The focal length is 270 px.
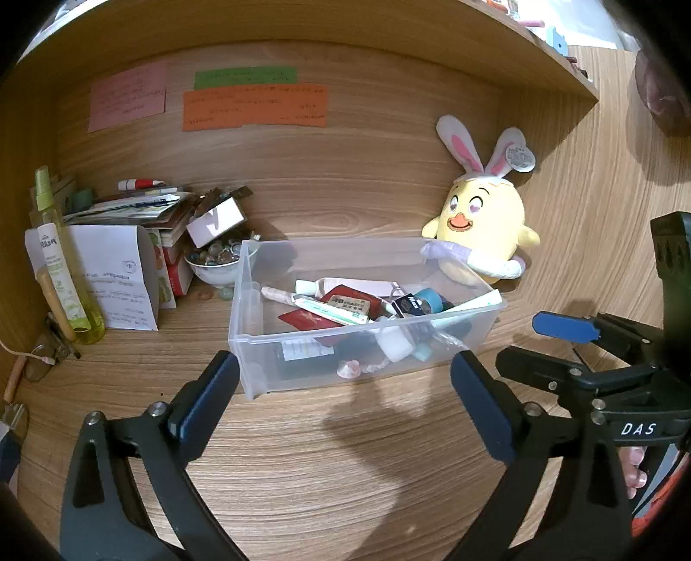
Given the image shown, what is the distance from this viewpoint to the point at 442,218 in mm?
403

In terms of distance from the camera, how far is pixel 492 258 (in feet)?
1.039

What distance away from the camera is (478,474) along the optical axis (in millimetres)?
152

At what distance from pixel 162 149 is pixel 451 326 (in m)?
0.433

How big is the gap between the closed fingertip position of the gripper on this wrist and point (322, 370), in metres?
0.094

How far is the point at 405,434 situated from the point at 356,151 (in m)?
0.371

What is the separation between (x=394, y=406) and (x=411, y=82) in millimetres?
441

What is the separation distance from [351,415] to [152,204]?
30.5 cm

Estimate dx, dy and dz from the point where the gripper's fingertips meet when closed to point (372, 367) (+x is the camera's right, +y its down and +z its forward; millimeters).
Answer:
(25, 45, 99)

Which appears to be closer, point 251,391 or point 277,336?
point 277,336

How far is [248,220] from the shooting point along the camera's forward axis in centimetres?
38.2

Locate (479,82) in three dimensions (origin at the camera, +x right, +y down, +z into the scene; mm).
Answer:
(239, -352, 329)

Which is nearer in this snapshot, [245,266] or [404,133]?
[245,266]

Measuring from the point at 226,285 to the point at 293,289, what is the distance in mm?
90

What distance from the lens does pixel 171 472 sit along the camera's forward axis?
40 millimetres

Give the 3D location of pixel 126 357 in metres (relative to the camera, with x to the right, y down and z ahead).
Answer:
(-0.246, 0.088, 0.213)

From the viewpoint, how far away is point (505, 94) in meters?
0.333

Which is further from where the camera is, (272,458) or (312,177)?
(312,177)

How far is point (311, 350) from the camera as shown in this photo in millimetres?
192

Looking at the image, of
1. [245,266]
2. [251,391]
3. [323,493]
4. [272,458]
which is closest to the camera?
[323,493]

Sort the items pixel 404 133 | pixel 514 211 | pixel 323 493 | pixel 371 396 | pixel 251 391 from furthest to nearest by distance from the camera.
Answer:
1. pixel 404 133
2. pixel 514 211
3. pixel 371 396
4. pixel 251 391
5. pixel 323 493

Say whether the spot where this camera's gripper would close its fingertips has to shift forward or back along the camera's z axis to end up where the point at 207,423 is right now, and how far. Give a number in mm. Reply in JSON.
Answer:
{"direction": "back", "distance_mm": 58}

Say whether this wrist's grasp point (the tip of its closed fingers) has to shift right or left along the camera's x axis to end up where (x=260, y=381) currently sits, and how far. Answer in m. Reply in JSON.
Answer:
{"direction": "left", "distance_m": 0.070}

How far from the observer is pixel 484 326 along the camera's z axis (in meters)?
0.248

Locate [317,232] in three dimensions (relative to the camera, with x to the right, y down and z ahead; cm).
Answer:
(-4.5, -7.6, 42.3)

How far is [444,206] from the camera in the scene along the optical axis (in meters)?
0.415

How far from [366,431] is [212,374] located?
15.5 centimetres
